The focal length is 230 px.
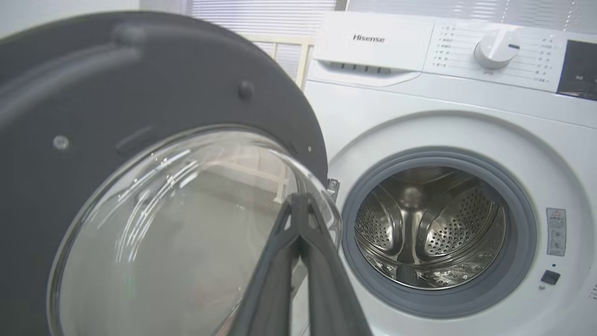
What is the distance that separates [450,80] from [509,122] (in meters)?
0.109

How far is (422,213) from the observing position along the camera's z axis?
70.1cm

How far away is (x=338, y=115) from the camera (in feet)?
1.427

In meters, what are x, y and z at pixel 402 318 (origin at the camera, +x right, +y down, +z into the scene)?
(0.218, 0.327, 0.462)

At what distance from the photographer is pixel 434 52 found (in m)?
0.372

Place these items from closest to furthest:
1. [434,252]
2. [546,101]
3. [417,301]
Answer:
1. [546,101]
2. [417,301]
3. [434,252]

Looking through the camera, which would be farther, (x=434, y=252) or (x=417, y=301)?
(x=434, y=252)

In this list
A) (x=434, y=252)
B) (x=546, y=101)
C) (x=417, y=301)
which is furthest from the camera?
(x=434, y=252)

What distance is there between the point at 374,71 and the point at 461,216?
0.529 m

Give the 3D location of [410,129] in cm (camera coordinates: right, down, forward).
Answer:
(20.3, -5.6, 40.7)

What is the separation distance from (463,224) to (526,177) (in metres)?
0.359

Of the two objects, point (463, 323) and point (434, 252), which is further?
point (434, 252)

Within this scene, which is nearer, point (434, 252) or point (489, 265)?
point (489, 265)

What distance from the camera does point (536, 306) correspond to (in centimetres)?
36.9

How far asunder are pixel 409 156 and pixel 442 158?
52 millimetres

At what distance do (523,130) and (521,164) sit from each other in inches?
2.19

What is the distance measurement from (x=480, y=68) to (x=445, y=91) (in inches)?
2.31

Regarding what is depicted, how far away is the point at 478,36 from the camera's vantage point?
0.345 meters

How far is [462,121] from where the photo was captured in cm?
37.4

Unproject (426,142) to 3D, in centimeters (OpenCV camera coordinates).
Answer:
(22.8, -3.2, 40.0)

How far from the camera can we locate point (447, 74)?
0.369 metres

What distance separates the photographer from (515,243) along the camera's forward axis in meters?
0.374

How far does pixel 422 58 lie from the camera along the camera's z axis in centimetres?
37.9
